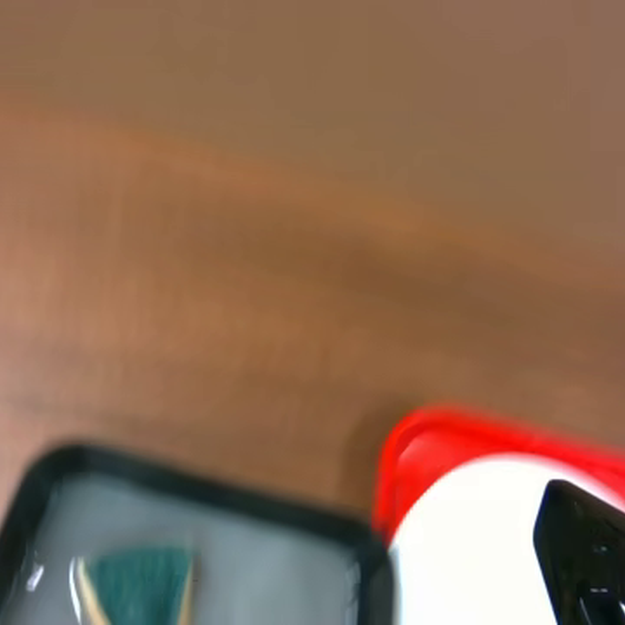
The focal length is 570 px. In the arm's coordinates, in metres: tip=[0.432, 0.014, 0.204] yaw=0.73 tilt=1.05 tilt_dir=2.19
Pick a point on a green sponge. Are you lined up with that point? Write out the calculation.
Green sponge: pixel (136, 580)
Spot straight below the gripper: (167, 622)
Gap right in the picture ~ -0.017 m
Gap up in the picture ~ 0.014 m
Picture right, in the arm's axes = (cos(yaw), sin(yaw)) = (cos(0.73), sin(0.73)) = (0.745, 0.667)
Picture up, in the arm's axes = (-sin(yaw), cos(yaw)) = (-0.667, 0.745)
Move = gap right * picture right + gap up * picture up = -0.017 * (0.745, 0.667) + 0.014 * (-0.667, 0.745) = (-0.022, -0.001) m
Goal = tip + move = (0.432, 0.014) + (-0.022, -0.001) = (0.410, 0.013) m
Distance to move = sqrt((-0.022)**2 + (-0.001)**2) = 0.022 m
Lined up (within 0.02 m)? 0.022 >= 0.02, so no
